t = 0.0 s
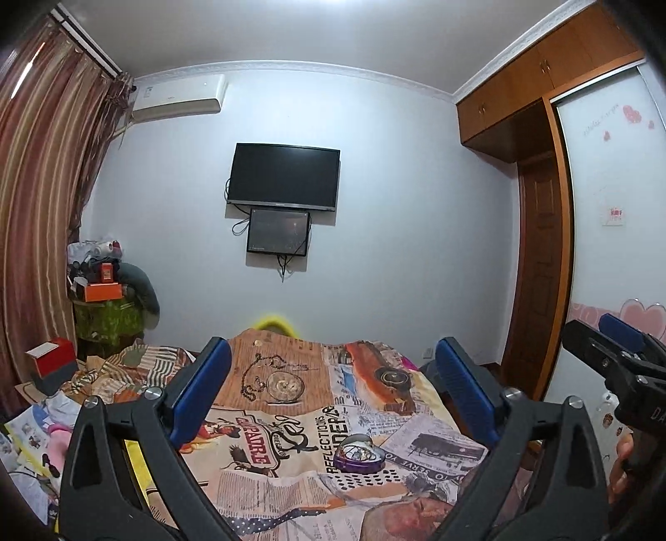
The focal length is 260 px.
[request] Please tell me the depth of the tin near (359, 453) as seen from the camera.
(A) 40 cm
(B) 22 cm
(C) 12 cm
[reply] A
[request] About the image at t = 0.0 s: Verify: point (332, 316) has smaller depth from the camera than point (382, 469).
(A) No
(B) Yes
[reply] A
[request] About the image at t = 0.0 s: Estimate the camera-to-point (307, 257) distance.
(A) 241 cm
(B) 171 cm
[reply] B
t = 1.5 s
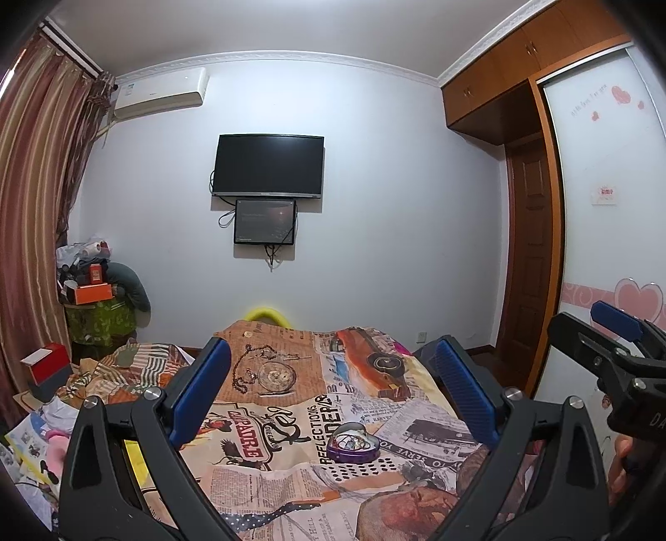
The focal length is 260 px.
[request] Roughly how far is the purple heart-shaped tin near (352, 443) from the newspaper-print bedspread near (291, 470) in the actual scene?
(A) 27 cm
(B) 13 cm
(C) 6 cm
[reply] B
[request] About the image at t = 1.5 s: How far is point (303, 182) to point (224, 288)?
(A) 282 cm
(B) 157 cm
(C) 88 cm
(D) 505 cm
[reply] C
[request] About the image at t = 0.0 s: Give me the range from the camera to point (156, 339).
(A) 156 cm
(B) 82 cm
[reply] A
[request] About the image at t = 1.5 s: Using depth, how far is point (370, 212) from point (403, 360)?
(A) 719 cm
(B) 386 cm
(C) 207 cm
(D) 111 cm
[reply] D
